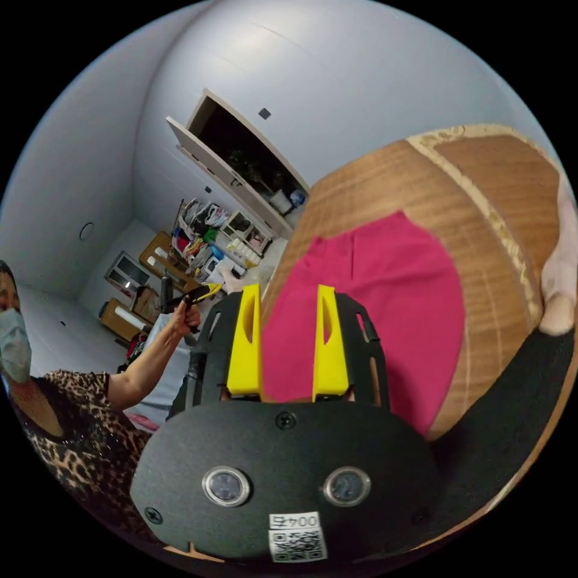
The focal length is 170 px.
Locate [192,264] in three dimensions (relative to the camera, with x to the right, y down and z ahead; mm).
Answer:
(-1852, -555, 2872)

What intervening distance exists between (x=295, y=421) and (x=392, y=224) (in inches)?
22.96

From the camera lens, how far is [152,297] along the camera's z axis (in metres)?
3.661

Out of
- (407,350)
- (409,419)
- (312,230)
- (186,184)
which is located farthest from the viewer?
(186,184)

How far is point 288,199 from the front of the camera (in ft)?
10.866

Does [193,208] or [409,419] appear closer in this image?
[409,419]

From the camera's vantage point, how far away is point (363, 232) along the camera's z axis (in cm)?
54.0

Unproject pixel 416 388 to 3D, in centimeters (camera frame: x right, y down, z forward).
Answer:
(21.9, 16.3, 21.2)

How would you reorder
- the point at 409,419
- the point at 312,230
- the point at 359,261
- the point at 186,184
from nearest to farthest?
the point at 409,419 → the point at 359,261 → the point at 312,230 → the point at 186,184

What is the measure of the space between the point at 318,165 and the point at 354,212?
1.709 metres

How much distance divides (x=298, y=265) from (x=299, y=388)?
47.9cm

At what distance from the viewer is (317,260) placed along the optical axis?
2.150 ft

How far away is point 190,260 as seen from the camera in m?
2.892

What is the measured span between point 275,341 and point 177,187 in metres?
3.836

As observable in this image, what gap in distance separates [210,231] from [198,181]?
0.989 meters

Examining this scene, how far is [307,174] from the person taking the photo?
75.29 inches

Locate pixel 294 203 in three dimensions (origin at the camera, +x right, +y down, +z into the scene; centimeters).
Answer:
(11.1, -191.2, 331.6)

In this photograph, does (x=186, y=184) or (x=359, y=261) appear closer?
(x=359, y=261)

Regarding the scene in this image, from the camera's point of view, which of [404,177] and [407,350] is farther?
[404,177]

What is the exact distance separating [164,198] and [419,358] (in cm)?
478.0

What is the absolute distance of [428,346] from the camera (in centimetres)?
23.4

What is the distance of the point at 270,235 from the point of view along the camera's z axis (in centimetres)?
314.6

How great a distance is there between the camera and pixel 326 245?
2.154 feet
